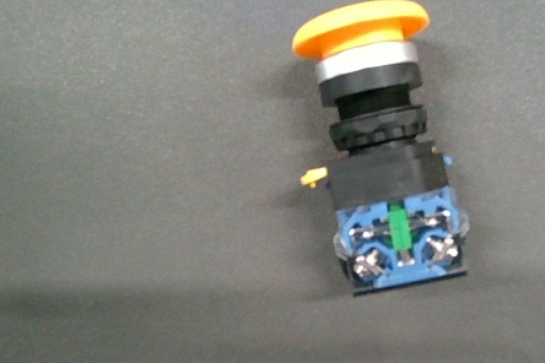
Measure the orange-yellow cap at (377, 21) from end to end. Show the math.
Actual span ~ 3.6 cm
Endpoints: (292, 42), (424, 11)
Apparent span = sqrt((424 - 292)**2 + (42 - 11)**2) = 136 px
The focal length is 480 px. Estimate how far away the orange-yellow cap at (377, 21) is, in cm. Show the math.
Depth = focal length * actual span / apparent span = 480 * 3.6 / 136 = 12.7 cm
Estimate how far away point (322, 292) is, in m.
0.161
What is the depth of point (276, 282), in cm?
16.1
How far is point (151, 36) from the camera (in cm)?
15.5
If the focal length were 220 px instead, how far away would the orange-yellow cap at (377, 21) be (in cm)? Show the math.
Depth = focal length * actual span / apparent span = 220 * 3.6 / 136 = 5.8 cm
